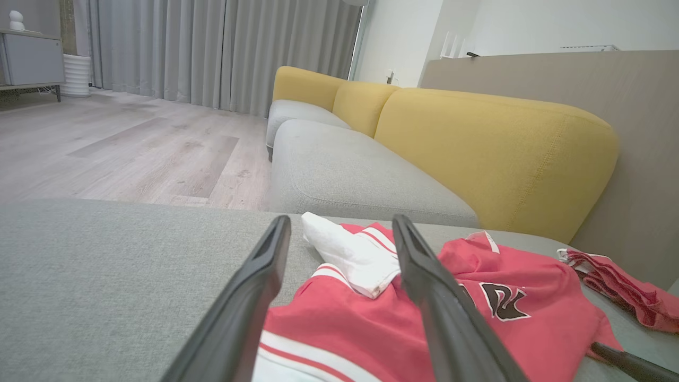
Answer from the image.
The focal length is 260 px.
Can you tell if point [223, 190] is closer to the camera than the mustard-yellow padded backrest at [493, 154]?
no
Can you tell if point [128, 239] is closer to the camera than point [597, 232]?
yes
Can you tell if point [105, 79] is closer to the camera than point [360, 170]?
no
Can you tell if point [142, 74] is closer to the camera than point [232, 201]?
no
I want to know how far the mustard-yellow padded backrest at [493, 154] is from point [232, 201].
103 cm
